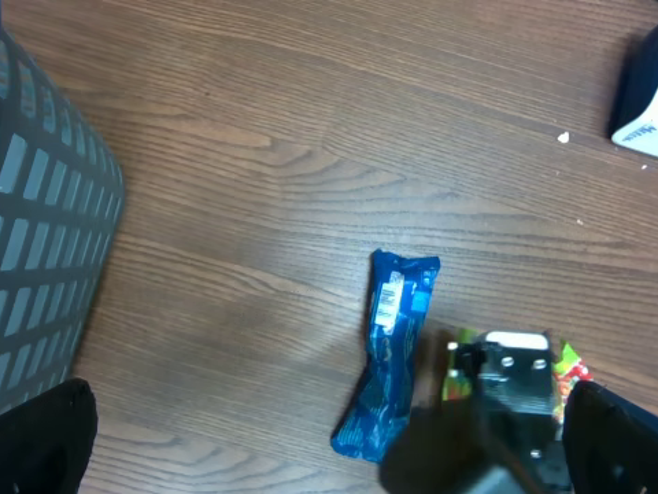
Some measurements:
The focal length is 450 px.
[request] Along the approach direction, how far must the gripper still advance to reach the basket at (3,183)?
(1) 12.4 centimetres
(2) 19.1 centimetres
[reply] 1
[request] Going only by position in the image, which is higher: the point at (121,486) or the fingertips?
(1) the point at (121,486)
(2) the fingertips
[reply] 2
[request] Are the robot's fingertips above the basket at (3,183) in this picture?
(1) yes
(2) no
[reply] 2
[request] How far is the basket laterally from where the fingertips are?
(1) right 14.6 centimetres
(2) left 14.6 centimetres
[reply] 2
